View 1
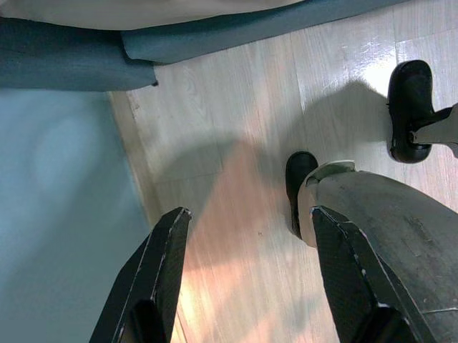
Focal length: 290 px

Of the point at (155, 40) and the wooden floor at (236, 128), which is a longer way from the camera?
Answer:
The more distant is the wooden floor at (236, 128).
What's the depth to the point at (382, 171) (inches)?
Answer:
It's about 23.7 in away.
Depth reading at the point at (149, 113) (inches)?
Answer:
24.9 in from the camera.
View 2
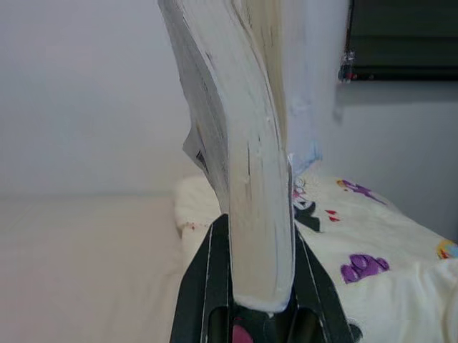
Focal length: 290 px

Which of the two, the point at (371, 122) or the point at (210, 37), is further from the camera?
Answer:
It's the point at (371, 122).
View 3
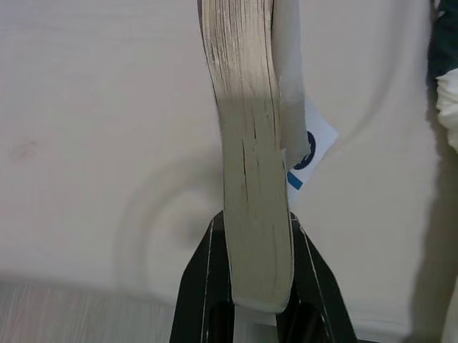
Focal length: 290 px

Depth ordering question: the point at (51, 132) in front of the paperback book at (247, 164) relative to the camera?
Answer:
no
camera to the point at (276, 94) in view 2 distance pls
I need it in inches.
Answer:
It's roughly 3.0 in from the lens.
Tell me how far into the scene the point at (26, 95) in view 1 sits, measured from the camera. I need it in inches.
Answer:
About 17.1 in.
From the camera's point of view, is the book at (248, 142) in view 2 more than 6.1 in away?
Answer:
no
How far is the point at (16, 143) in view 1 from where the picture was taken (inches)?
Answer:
It's about 16.0 in away.
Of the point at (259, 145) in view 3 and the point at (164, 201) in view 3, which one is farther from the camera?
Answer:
I'd go with the point at (164, 201) in view 3.
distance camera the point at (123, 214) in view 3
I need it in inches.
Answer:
Somewhere near 9.3 in.
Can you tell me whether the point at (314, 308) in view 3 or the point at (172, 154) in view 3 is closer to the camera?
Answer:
I'd say the point at (314, 308) in view 3.
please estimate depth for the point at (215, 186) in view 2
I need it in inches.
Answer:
5.2 in or so.
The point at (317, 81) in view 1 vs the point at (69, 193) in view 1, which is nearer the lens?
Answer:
Looks like the point at (69, 193) in view 1.
